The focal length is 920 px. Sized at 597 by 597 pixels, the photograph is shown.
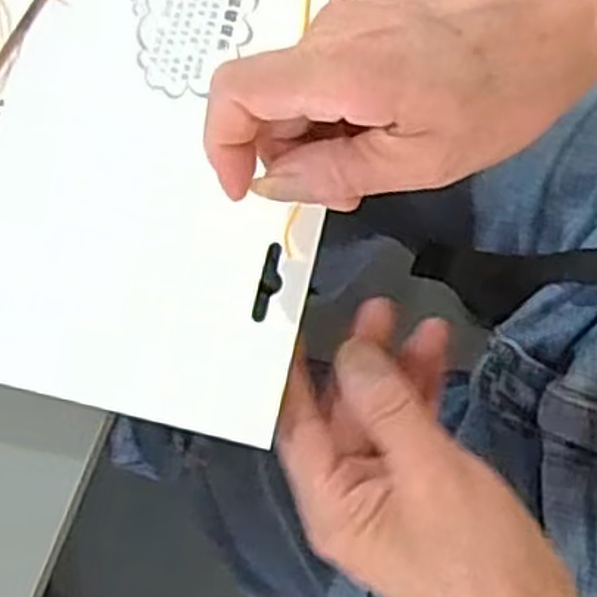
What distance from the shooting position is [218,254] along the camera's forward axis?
35.1 cm

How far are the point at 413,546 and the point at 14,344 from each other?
0.162 metres

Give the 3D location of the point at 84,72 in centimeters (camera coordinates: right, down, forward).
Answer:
(-8.4, -8.9, 35.3)

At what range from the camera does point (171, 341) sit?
34.7cm

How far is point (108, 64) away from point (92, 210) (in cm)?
5.8

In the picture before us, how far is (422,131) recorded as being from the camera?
0.289m

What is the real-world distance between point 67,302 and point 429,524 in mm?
154

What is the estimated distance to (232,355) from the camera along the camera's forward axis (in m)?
0.346

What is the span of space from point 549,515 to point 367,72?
0.749 feet

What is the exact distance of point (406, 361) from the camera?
377 mm

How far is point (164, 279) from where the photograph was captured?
1.147ft

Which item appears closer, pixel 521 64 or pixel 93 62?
pixel 521 64

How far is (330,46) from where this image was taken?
0.275 m

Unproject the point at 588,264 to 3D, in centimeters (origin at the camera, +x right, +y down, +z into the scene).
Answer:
(13.8, -1.7, 44.4)

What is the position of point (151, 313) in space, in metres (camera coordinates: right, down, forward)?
(-0.056, 0.005, 0.348)

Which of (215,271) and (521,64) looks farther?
(215,271)

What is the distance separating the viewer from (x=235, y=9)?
1.178 ft

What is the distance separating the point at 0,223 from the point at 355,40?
0.158 meters

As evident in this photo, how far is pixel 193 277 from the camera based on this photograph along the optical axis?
0.350 meters

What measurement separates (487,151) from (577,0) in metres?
0.055
